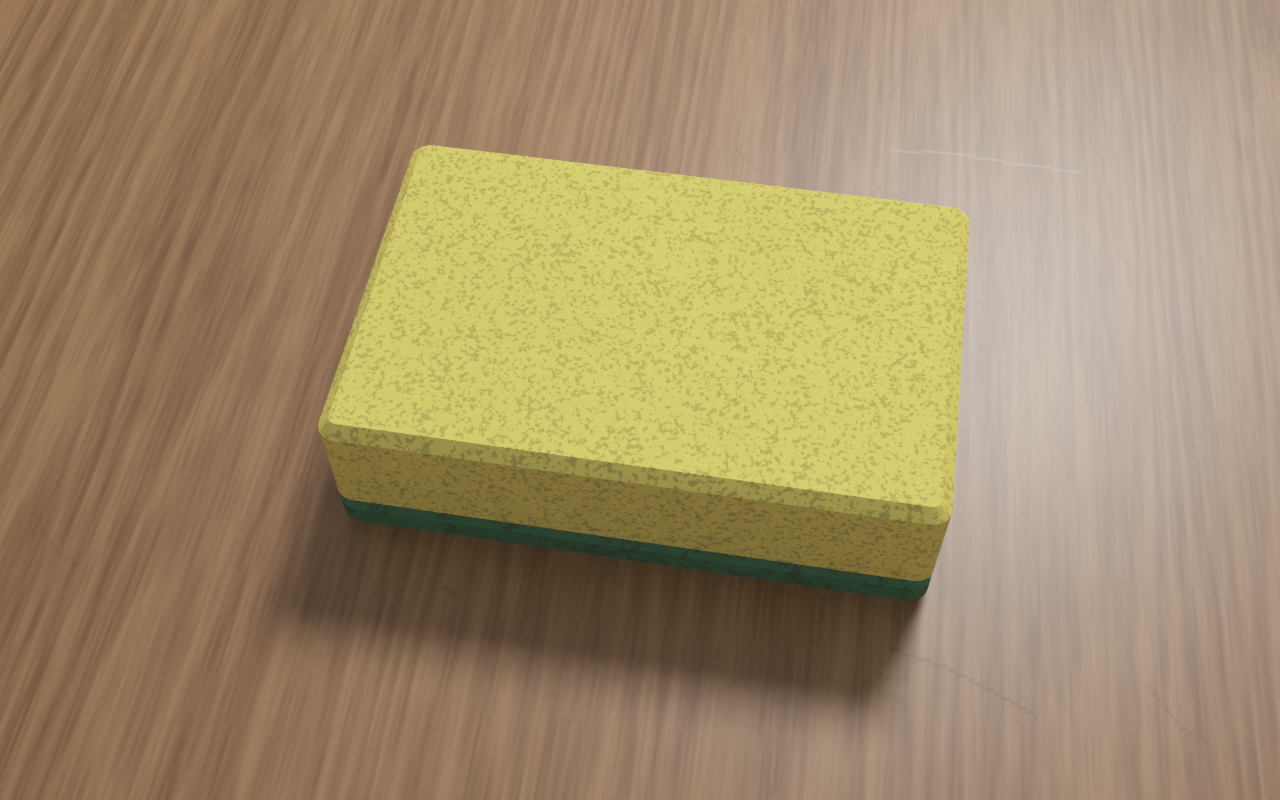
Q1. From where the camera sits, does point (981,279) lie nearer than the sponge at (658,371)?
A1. Nope

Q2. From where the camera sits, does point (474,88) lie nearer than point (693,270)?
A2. Nope

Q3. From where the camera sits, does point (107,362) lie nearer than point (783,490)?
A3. Nope

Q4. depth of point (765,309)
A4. That's 254 mm.

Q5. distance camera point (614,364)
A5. That's 248 mm.

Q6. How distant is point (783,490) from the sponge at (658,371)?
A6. Close to 30 mm.

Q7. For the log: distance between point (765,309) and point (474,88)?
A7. roughly 105 mm

